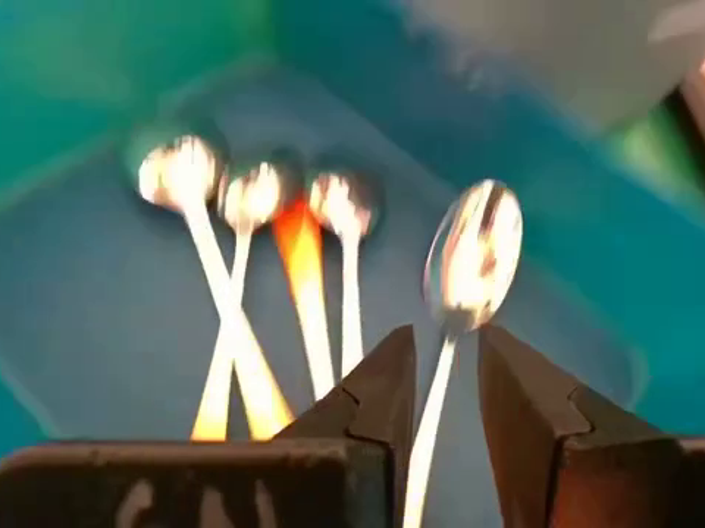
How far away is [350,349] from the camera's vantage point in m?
0.189

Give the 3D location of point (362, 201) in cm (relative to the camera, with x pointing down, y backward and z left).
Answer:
(-2.8, -21.0, -0.5)

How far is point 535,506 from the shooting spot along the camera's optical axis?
0.236ft

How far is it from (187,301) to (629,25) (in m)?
0.216

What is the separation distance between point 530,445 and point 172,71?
21.5 cm

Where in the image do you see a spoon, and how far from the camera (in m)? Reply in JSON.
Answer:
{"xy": [466, 279], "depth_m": 0.183}

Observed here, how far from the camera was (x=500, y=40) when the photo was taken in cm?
19.1

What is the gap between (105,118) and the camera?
0.210 meters

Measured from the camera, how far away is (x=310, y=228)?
20.9 cm

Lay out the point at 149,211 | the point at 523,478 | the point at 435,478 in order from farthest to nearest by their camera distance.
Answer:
the point at 149,211, the point at 435,478, the point at 523,478

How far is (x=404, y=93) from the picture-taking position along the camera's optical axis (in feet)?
0.692

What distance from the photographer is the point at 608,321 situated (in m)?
0.199

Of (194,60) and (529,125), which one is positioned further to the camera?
(194,60)

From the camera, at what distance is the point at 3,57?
0.562 ft

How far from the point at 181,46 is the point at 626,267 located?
0.211 metres

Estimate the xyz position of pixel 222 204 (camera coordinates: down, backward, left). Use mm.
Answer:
(-25, -207, 55)

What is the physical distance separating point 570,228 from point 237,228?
0.139m

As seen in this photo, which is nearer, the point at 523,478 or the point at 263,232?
the point at 523,478
